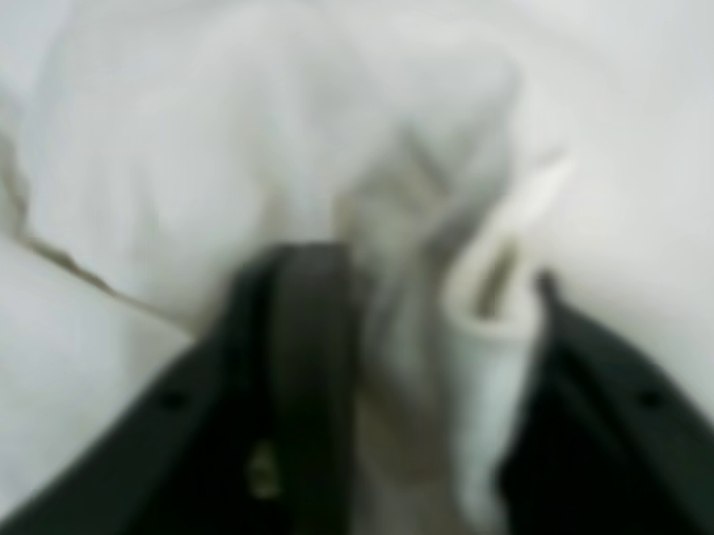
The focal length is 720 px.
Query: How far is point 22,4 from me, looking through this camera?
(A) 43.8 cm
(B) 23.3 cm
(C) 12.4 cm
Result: (B) 23.3 cm
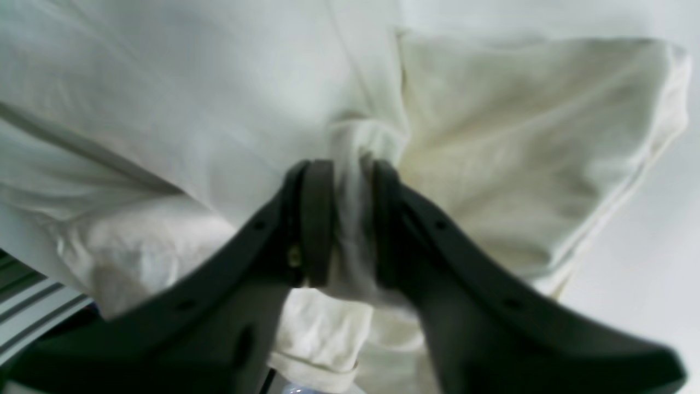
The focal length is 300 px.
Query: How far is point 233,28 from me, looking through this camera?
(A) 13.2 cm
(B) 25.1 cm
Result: (A) 13.2 cm
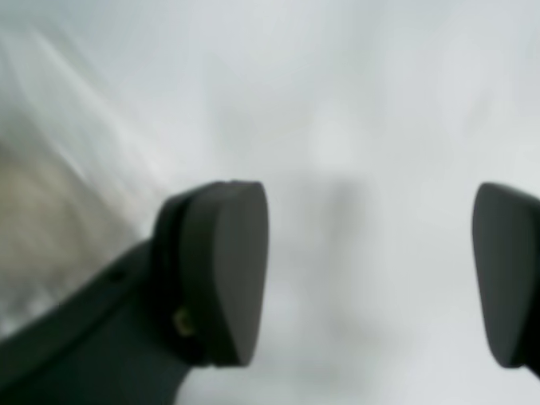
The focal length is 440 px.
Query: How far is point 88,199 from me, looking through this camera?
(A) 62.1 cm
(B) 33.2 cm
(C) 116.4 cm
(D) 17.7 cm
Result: (D) 17.7 cm
